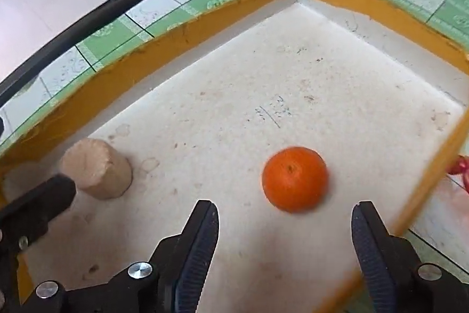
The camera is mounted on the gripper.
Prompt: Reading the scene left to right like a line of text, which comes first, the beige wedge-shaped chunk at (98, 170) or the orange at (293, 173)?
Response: the beige wedge-shaped chunk

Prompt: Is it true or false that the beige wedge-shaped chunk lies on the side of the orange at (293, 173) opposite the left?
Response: false

